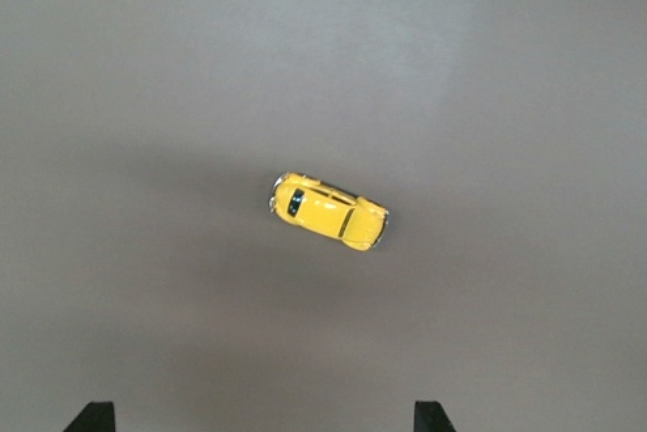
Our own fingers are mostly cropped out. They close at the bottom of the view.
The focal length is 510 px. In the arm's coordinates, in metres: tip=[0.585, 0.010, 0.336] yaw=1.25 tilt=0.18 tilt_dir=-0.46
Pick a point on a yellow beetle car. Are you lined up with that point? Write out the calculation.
Yellow beetle car: pixel (307, 202)
Going straight down, the gripper lands at: (294, 198)
Gap right in the image ~ 0.011 m
Gap up in the image ~ -0.003 m
Image right, in the arm's axes = (cos(yaw), sin(yaw)) = (cos(1.25), sin(1.25)) = (0.315, 0.949)
Image up, in the arm's axes = (-sin(yaw), cos(yaw)) = (-0.949, 0.315)
Move = gap right * image right + gap up * image up = 0.011 * (0.315, 0.949) + (-0.003) * (-0.949, 0.315) = (0.006, 0.009) m
Goal = tip + move = (0.585, 0.010) + (0.006, 0.009) = (0.591, 0.019) m
Length of the move = sqrt(0.006**2 + 0.009**2) = 0.011 m
Lined up (within 0.02 m)? 0.011 < 0.02, so yes
